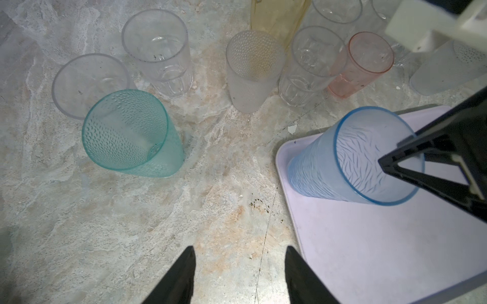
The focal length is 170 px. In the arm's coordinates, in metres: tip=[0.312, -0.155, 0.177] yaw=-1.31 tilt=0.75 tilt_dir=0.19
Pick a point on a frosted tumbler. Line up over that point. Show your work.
Frosted tumbler: at (335, 170)
Going straight down, the gripper lands at: (230, 226)
Gap right in the image ≈ 0.084 m
Gap up in the image ≈ 0.052 m
Image right, in the arm's axes = (cos(yaw), sin(yaw)) = (cos(-1.31), sin(-1.31)) = (0.258, -0.966)
Image up, in the arm's axes = (-sin(yaw), cos(yaw)) = (0.966, 0.258)
Move = gap right · image right + gap up · image up = 0.084 · (0.258, -0.966) + 0.052 · (0.966, 0.258) = (0.072, -0.068) m
Target = tip + move = (0.312, -0.155) + (0.072, -0.068) = (0.384, -0.223) m
Distance to move = √(0.072² + (-0.068)²) = 0.099 m
Lined up already (within 0.02 m)? 0.099 ≥ 0.02, so no
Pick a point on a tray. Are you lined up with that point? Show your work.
Tray: at (406, 252)
Going straight down, the gripper lands at: (230, 226)
Gap right in the image ≈ 0.274 m
Gap up in the image ≈ -0.038 m
Image right, in the arm's axes = (cos(yaw), sin(yaw)) = (cos(-1.31), sin(-1.31)) = (0.258, -0.966)
Image up, in the arm's axes = (-sin(yaw), cos(yaw)) = (0.966, 0.258)
Move = gap right · image right + gap up · image up = 0.274 · (0.258, -0.966) + (-0.038) · (0.966, 0.258) = (0.034, -0.274) m
Target = tip + move = (0.312, -0.155) + (0.034, -0.274) = (0.346, -0.429) m
Distance to move = √(0.034² + (-0.274)²) = 0.276 m
Lined up (within 0.02 m)? 0.276 ≥ 0.02, so no
